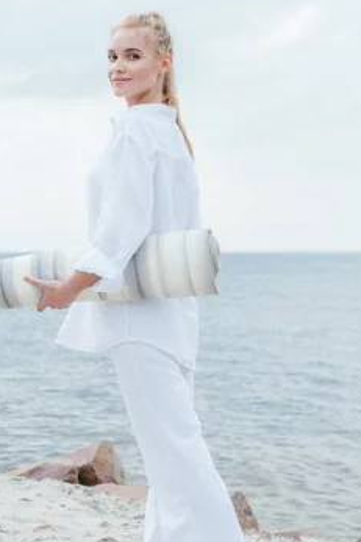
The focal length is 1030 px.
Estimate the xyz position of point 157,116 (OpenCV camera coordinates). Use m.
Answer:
(-0.08, -0.56, 3.72)

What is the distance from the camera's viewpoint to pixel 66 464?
8.86 metres

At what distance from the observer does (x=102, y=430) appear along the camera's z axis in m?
15.8

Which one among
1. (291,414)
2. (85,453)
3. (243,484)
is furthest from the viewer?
(291,414)

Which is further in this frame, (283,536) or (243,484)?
(243,484)

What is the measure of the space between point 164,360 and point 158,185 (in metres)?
0.62

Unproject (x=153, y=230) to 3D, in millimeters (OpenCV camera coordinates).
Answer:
(-95, -146, 3690)

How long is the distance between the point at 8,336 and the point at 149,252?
3422cm

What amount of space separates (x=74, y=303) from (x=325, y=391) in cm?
1806

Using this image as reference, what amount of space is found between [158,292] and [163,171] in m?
0.45

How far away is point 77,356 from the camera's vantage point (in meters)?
28.3

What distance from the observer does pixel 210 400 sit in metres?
19.5

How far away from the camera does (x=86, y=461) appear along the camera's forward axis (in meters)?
9.24

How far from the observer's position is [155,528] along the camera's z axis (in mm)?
3856

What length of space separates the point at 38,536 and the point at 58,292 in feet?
8.78

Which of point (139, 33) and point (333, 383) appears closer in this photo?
point (139, 33)

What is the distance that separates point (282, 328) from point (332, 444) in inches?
988

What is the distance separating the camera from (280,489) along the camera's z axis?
1142 cm

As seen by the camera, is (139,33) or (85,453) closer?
(139,33)

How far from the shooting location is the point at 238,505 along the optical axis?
8.02 m

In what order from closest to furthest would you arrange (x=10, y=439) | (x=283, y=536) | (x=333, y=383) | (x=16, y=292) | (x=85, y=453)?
(x=16, y=292) < (x=283, y=536) < (x=85, y=453) < (x=10, y=439) < (x=333, y=383)

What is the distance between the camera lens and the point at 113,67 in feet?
12.4

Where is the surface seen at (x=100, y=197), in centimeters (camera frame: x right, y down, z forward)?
(-29, -27, 380)
